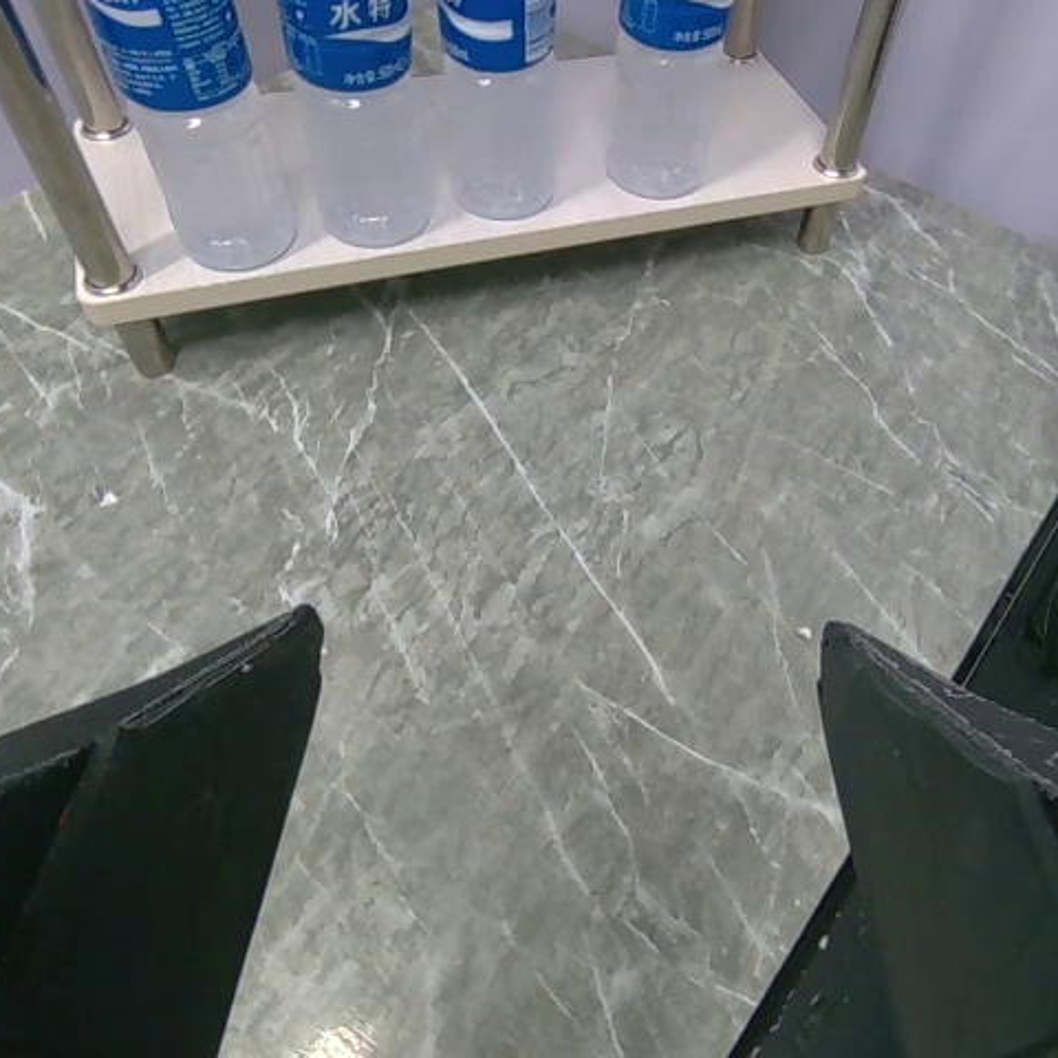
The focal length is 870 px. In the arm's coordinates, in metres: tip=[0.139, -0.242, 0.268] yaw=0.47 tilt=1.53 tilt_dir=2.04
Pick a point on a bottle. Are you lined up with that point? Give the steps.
Bottle: pixel (177, 54)
Where the gripper would land if lowered vertically: (538, 953)
Offset right in the image ≈ -0.190 m
Offset up in the image ≈ 0.333 m
Image right, in the arm's axes = (cos(yaw), sin(yaw)) = (cos(0.47), sin(0.47)) = (0.892, 0.453)
Image up, in the arm's axes = (-sin(yaw), cos(yaw)) = (-0.453, 0.892)
Move = offset right × image right + offset up × image up = -0.190 × (0.892, 0.453) + 0.333 × (-0.453, 0.892) = (-0.320, 0.211) m
Target = tip + move = (0.139, -0.242) + (-0.320, 0.211) = (-0.181, -0.031) m
Distance to move = √((-0.320)² + 0.211²) = 0.383 m
Lined up (within 0.02 m)? 0.383 ≥ 0.02, so no
